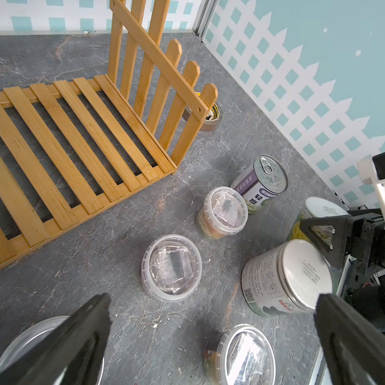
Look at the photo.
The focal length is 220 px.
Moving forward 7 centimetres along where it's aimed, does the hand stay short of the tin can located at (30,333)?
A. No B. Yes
A. No
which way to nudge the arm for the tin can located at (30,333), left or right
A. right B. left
B. left
